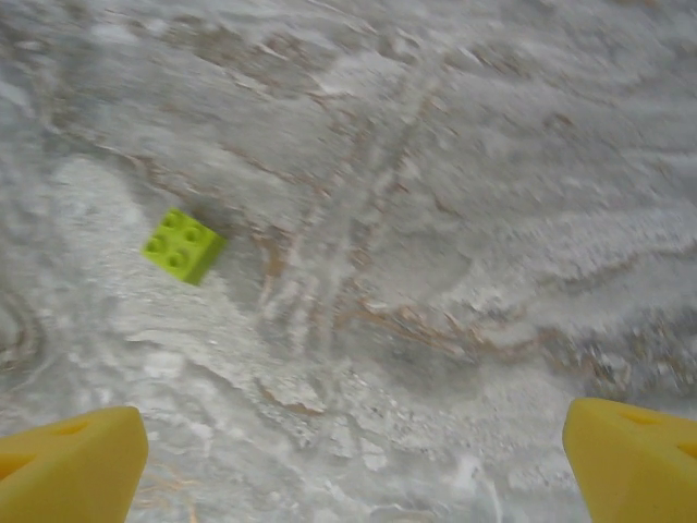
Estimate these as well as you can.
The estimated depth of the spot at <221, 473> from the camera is 22 centimeters.
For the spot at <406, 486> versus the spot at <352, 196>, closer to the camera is the spot at <406, 486>.
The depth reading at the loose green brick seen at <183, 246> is 23 centimeters.
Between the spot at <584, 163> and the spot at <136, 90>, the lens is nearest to the spot at <584, 163>.
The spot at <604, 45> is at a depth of 25 centimeters.
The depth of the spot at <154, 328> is 24 centimeters.
